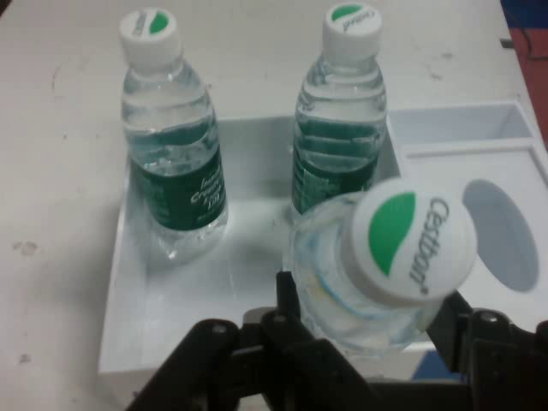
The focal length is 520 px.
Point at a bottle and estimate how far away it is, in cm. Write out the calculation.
Location: (168, 113)
Opposite edges: (127, 143), (216, 122)
Size in pixels = √((216 − 127)² + (143 − 122)²) = 91 px
True size ≈ 5.7 cm
Depth = focal length × true size / size in pixels = 520 × 5.7 / 91 = 32.6 cm
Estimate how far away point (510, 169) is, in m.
0.369
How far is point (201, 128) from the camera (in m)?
0.324
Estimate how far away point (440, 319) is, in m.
0.161
